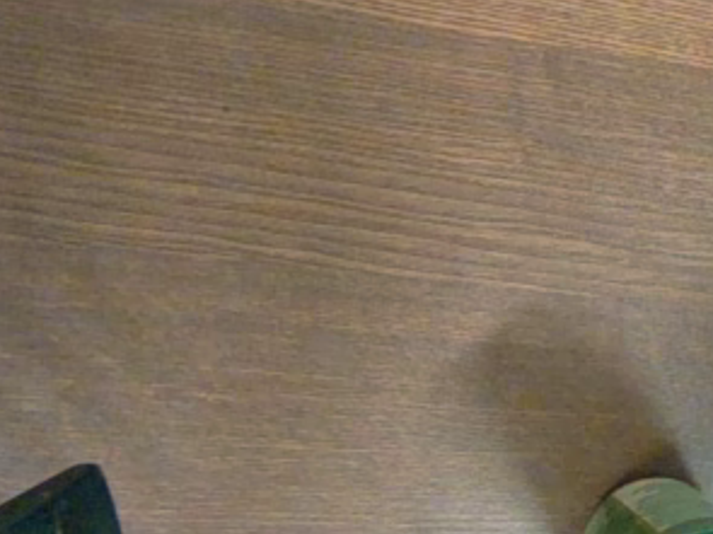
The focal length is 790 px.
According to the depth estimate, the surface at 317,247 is 13 inches from the camera.
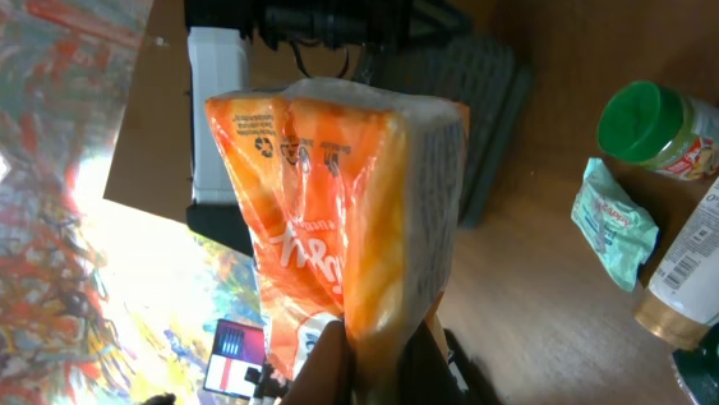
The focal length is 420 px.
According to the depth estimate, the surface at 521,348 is 21 inches from the camera.
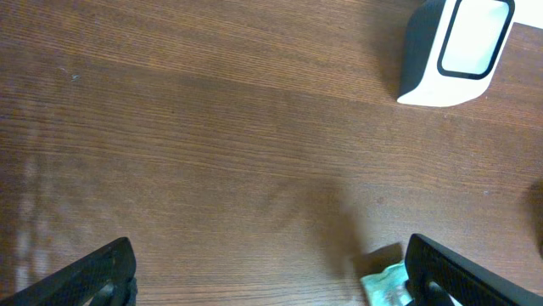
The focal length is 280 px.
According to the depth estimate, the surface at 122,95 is 12 inches from the camera.
